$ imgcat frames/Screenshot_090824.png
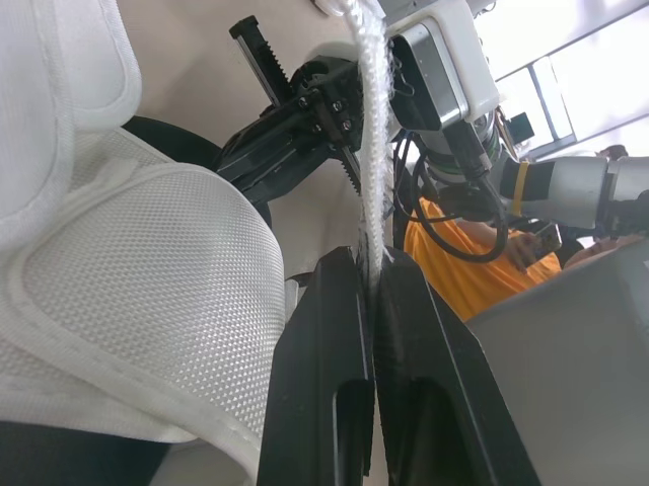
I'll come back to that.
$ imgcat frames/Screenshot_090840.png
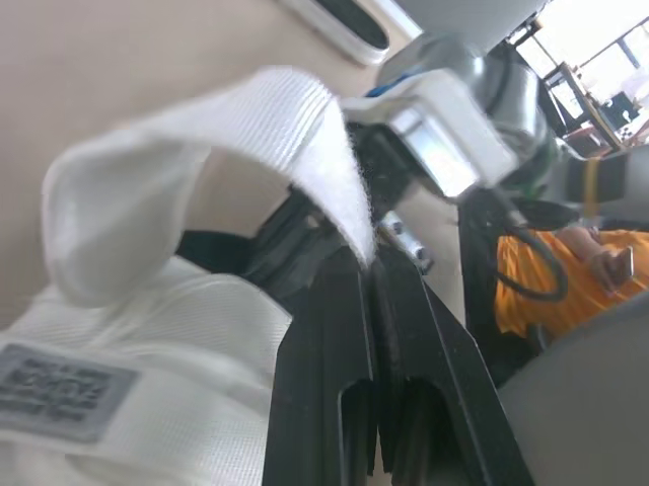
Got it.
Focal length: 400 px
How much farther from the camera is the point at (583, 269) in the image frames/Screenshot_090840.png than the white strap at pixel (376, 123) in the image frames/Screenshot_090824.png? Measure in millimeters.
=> 866
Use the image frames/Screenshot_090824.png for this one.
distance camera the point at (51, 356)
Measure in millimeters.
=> 86
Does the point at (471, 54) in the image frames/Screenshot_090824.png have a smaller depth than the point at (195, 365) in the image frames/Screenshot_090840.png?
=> No
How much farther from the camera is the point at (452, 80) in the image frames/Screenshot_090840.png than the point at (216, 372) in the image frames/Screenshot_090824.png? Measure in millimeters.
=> 38
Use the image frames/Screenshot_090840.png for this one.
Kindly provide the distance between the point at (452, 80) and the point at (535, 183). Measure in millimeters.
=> 229
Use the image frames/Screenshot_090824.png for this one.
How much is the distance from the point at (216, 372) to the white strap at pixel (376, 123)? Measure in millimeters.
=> 74
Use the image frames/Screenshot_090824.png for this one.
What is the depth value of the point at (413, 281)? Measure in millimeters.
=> 72
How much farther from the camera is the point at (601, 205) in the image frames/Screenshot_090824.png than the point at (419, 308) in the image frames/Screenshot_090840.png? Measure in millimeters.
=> 254
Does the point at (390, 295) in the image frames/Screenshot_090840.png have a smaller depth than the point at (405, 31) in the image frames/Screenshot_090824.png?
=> Yes
